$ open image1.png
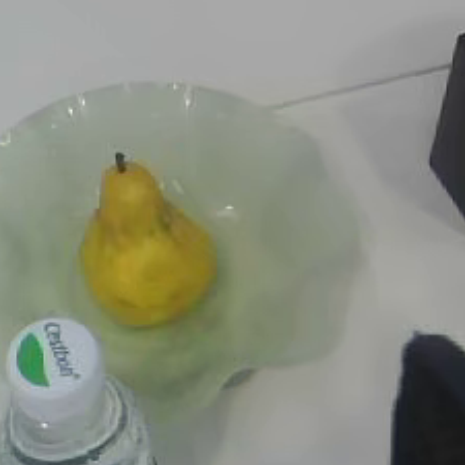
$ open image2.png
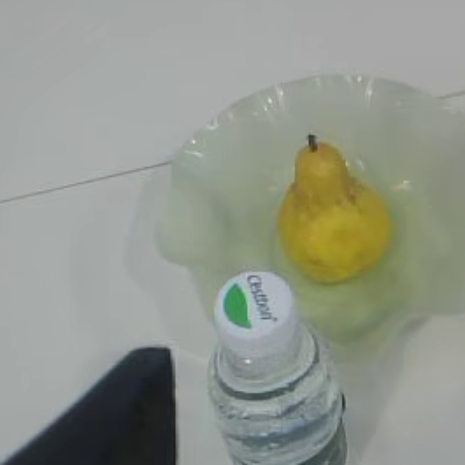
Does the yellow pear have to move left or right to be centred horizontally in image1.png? Right
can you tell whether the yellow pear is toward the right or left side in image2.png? Right
